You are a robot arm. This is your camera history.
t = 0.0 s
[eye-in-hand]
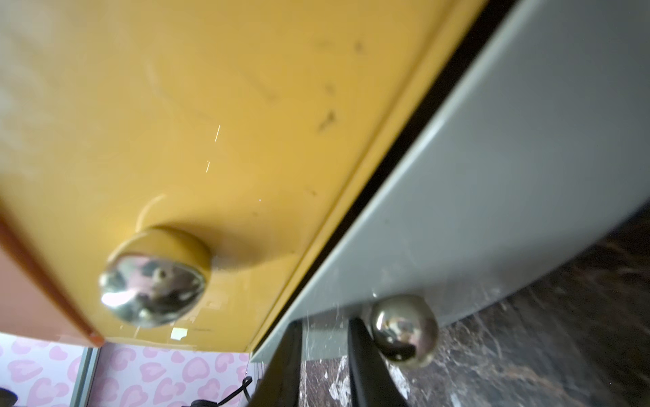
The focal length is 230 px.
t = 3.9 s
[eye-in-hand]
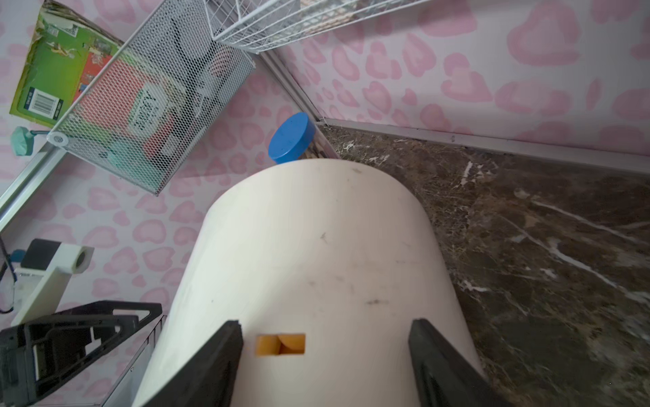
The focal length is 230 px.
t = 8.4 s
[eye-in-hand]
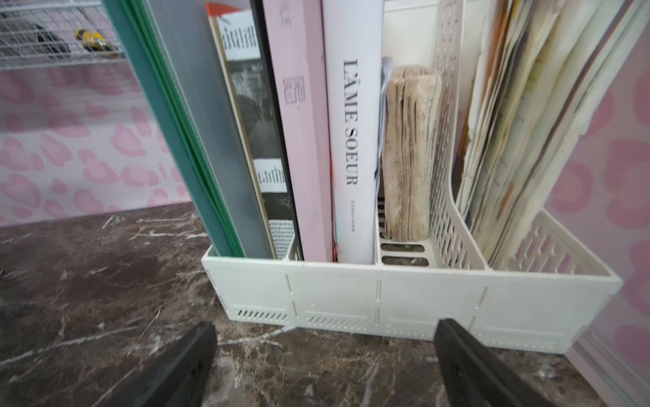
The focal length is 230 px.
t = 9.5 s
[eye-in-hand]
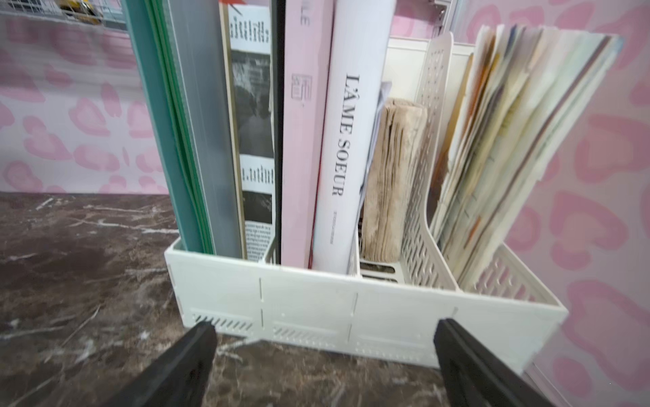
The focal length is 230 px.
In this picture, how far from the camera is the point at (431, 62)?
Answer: around 11.9 inches
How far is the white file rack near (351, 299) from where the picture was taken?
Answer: around 7.4 inches
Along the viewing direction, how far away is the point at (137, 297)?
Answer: around 10.0 inches
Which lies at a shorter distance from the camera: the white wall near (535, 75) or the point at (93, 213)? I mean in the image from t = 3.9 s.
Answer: the white wall near (535, 75)
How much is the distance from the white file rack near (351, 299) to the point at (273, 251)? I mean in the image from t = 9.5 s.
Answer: around 3.2 inches
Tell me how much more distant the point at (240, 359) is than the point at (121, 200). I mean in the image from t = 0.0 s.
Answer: around 25.7 inches
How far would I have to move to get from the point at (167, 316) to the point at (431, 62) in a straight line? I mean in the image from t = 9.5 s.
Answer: around 16.7 inches
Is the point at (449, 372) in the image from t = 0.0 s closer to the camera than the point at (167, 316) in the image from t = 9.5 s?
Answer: yes
